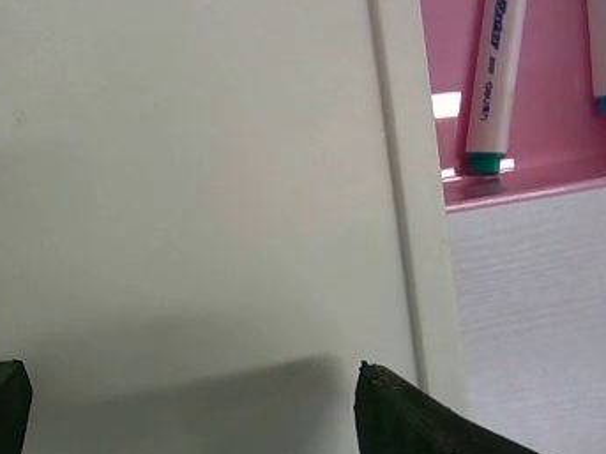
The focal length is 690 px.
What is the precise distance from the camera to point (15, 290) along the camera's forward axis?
0.14 m

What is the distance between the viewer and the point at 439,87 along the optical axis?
0.787 feet

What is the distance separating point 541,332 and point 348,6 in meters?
0.24

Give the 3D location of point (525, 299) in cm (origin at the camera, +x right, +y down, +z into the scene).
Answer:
(10.5, 3.5, 34.2)

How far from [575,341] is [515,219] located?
0.07 meters

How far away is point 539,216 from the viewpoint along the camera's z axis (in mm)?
341

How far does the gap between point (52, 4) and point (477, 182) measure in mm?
147

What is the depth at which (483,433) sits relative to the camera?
0.10 meters

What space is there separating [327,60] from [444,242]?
4.8 centimetres

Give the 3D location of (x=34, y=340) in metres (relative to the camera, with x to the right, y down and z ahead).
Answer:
(-0.058, 0.024, 0.143)

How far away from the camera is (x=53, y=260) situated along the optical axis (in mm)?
143

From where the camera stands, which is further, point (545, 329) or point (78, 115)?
point (545, 329)

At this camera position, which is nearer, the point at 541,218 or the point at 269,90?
the point at 269,90

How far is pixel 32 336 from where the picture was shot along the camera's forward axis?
142 mm

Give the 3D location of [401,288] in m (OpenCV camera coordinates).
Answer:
(0.022, 0.014, 0.161)

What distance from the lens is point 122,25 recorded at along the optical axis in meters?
0.14

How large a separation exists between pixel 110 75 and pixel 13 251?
0.04 metres

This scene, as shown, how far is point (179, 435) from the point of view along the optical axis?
5.92 inches

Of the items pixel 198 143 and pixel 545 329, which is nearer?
pixel 198 143

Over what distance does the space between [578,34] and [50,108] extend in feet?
0.60

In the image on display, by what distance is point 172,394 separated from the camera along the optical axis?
150mm
